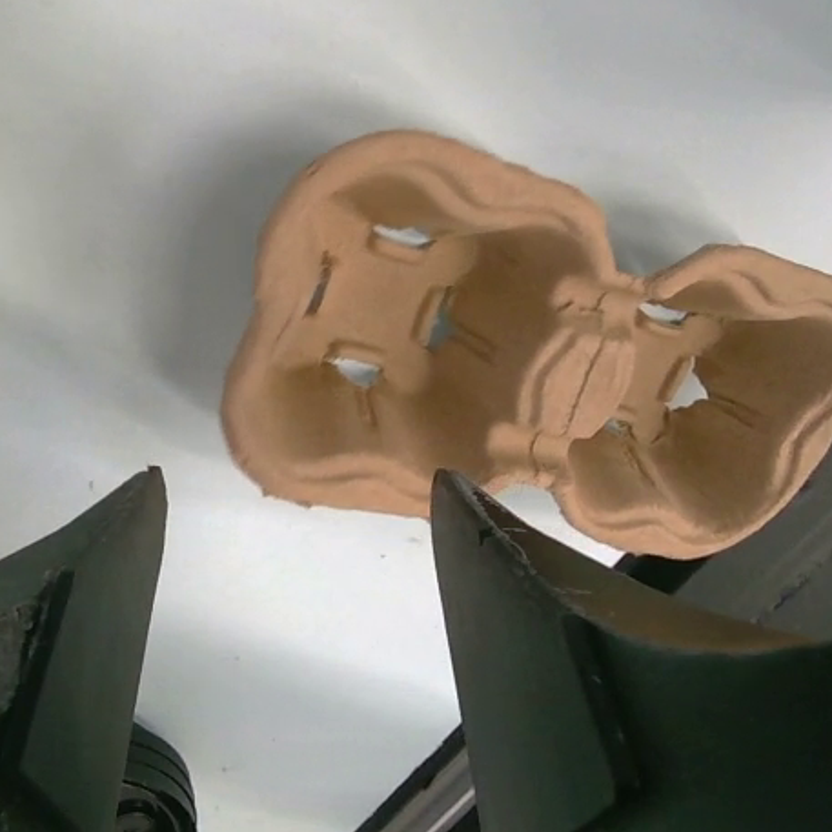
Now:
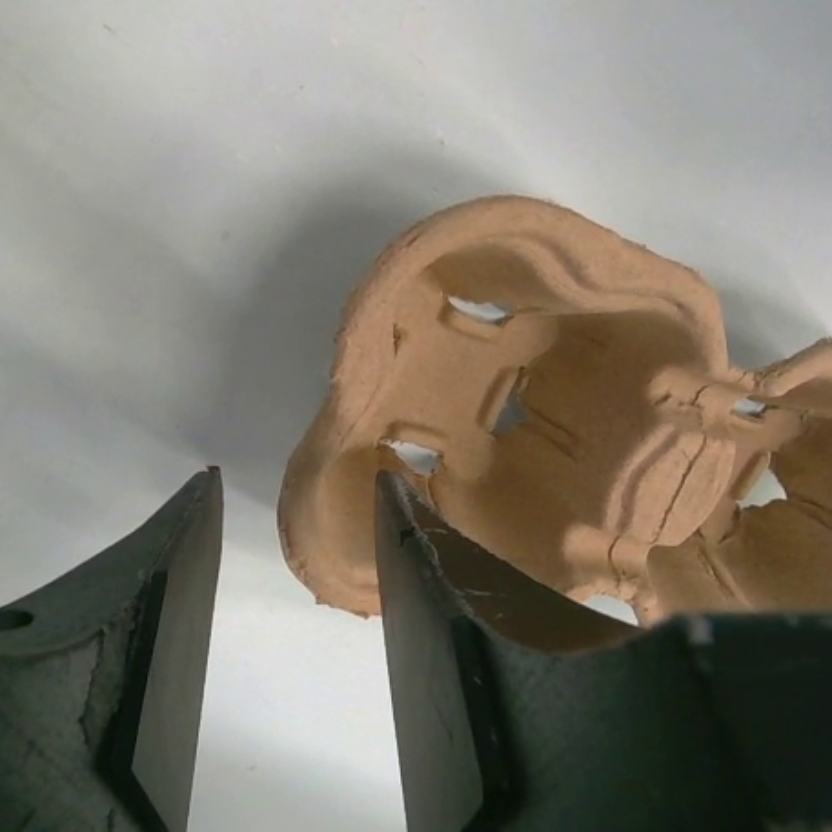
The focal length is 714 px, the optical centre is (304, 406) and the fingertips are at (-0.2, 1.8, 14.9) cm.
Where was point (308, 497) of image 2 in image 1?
[244, 403]
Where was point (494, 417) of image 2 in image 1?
[427, 333]
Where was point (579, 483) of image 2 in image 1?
[496, 385]
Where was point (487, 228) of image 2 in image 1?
[377, 160]
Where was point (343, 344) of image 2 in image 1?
[259, 269]
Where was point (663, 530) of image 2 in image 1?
[572, 423]
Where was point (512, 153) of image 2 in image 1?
[422, 90]
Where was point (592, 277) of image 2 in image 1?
[478, 198]
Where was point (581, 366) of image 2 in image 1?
[498, 282]
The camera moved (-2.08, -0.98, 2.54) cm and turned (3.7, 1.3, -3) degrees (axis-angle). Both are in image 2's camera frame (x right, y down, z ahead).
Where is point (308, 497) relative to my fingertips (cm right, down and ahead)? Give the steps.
In image 1: (244, 403)
Lens distortion: small
With the camera's turn undone = (244, 403) rotated by (-3.7, -1.3, 3) degrees = (227, 446)
Parallax in x = 227 − 308 = -81 px
Pixels from centre = 227 − 304 = -77 px
Depth = (focal length × move right − pixels from centre × move ahead) ÷ parallax = (714 × (-2.08) − (-77) × 2.54) ÷ (-81) = (-1485.12 − (-195.58)) ÷ (-81) = -1289.54 ÷ (-81) = 15.9 cm
Right of the camera = (x − centre x) × depth ÷ focal length = (308 − 304) × 15.9 ÷ 714 = 0.1 cm
Down from the camera = (y − centre y) × depth ÷ focal length = (497 − 406) × 15.9 ÷ 714 = 2.0 cm
Offset = (right, down, depth) − fingertips = (0.1, 2.0, 15.9) − (-0.2, 1.8, 14.9) = (0.3, 0.2, 1.0) cm
Would closing now pinch that exact spot? yes
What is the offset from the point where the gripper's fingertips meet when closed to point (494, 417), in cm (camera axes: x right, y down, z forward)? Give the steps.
In image 1: (427, 333)
Lens distortion: small
With the camera's turn undone = (427, 333) rotated by (-3.7, -1.3, 3) degrees = (412, 386)
Parallax in x = 412 − 494 = -82 px
Pixels from centre = 412 − 304 = 108 px
Depth = (focal length × move right − pixels from centre × move ahead) ÷ parallax = (714 × (-2.08) − 108 × 2.54) ÷ (-82) = (-1485.12 − 274.32) ÷ (-82) = -1759.44 ÷ (-82) = 21.5 cm
Right of the camera = (x − centre x) × depth ÷ focal length = (494 − 304) × 21.5 ÷ 714 = 5.7 cm
Down from the camera = (y − centre y) × depth ÷ focal length = (417 − 406) × 21.5 ÷ 714 = 0.3 cm
Offset = (right, down, depth) − fingertips = (5.7, 0.3, 21.5) − (-0.2, 1.8, 14.9) = (5.9, -1.5, 6.6) cm
Would closing now pinch that exact spot? no
